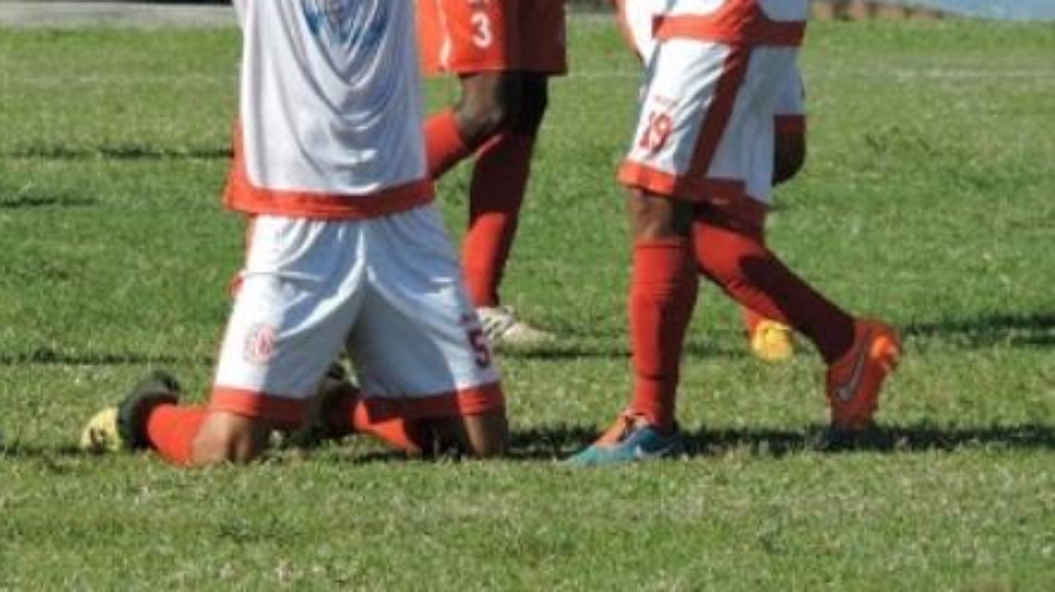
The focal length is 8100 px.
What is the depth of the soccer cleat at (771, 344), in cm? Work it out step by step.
Opposite edges: (748, 341), (795, 341)
Real size ≈ 13.0 cm
Size in the image = 795 - 748 = 47 px
Distance from the camera = focal length * real size / size in the image = 8100 * 13.0 / 47 = 2240.4 cm
